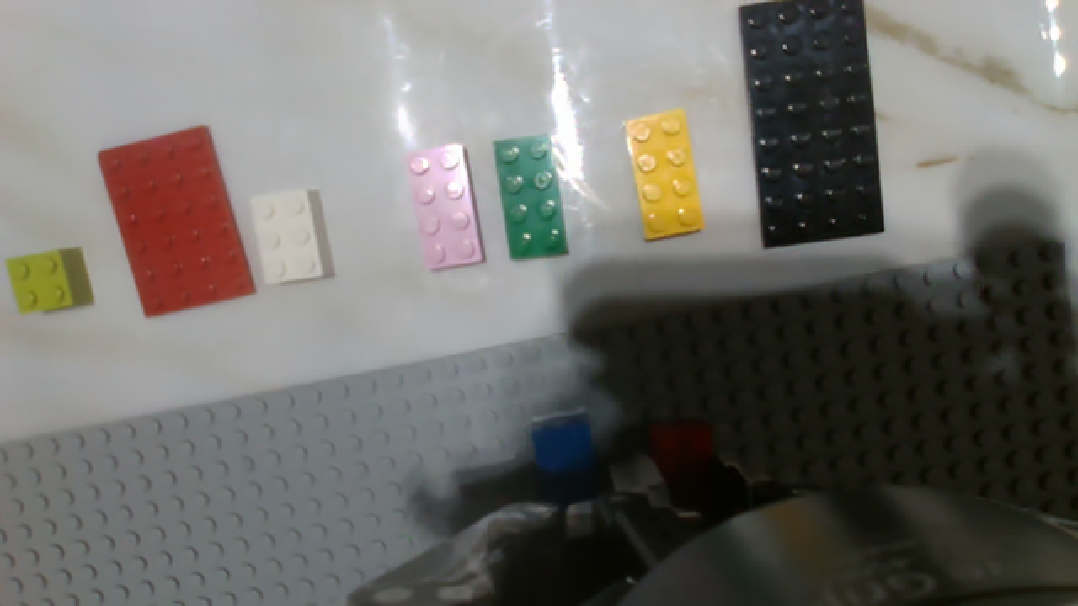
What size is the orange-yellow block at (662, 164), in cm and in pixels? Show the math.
Actual span: about 3.2 cm
Edges: (654, 115), (675, 234)
Apparent span = sqrt((675 - 654)^2 + (234 - 115)^2) = 121 px
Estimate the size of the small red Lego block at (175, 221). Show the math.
Actual span: about 4.7 cm
Edges: (151, 138), (200, 303)
Apparent span = sqrt((200 - 151)^2 + (303 - 138)^2) = 172 px
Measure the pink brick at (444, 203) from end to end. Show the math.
Actual span: about 3.1 cm
Edges: (434, 148), (455, 264)
Apparent span = sqrt((455 - 434)^2 + (264 - 148)^2) = 118 px
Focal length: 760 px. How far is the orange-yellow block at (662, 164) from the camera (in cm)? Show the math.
Distance = focal length * actual span / apparent span = 760 * 3.2 / 121 = 20.1 cm
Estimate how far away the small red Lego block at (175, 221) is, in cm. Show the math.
Distance = focal length * actual span / apparent span = 760 * 4.7 / 172 = 20.8 cm
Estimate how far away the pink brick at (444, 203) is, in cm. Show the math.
Distance = focal length * actual span / apparent span = 760 * 3.1 / 118 = 20.0 cm
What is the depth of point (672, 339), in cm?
21.3
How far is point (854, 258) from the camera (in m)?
0.209
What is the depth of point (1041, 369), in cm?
21.0
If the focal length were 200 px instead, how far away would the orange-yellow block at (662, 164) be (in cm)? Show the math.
Distance = focal length * actual span / apparent span = 200 * 3.2 / 121 = 5.3 cm
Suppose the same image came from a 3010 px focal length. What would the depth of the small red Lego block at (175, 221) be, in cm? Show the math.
Distance = focal length * actual span / apparent span = 3010 * 4.7 / 172 = 82.2 cm
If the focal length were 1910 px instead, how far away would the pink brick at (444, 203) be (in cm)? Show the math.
Distance = focal length * actual span / apparent span = 1910 * 3.1 / 118 = 50.2 cm
